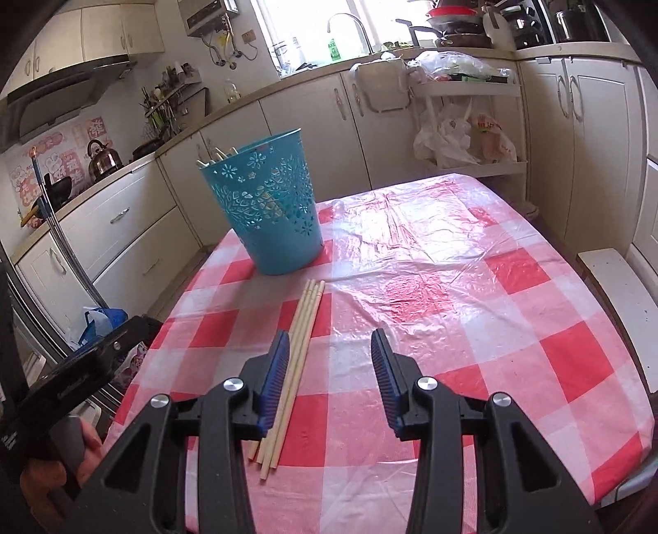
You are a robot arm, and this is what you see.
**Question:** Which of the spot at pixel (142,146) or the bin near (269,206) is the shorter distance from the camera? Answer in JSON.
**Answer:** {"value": "bin near (269,206)"}

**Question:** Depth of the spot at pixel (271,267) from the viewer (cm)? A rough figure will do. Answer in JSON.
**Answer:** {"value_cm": 31}

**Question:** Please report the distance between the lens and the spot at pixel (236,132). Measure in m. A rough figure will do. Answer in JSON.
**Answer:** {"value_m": 1.00}

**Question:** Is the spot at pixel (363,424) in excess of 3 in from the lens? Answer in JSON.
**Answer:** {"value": true}

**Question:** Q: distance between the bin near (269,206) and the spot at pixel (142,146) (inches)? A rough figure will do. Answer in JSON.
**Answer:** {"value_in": 68}

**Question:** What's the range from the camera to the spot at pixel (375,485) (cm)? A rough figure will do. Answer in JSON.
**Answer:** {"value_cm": 11}

